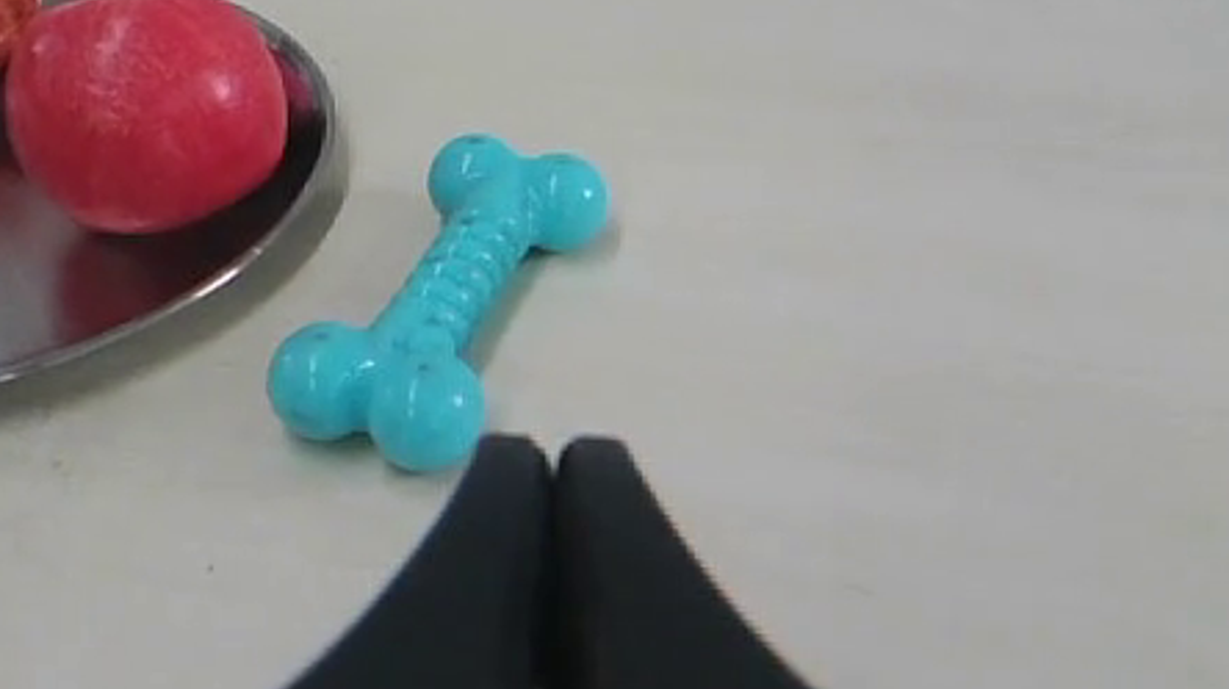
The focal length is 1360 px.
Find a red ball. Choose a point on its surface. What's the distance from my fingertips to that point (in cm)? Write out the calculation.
Where the fingertips would meet: pixel (537, 575), depth ≈ 12.0 cm
Red ball: pixel (145, 84), depth ≈ 40.2 cm
Ahead = object depth - fingertip depth = 40.2 - 12.0 = 28.2 cm
Right of the fingertips ≈ -11.2 cm
Down from the fingertips ≈ -6.5 cm
Total distance = √(ahead² + right² + down²) = √(28.2² + (-11.2)² + (-6.5)²) = 31.0 cm
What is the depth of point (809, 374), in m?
0.403
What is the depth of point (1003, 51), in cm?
57.1
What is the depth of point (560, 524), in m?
0.100
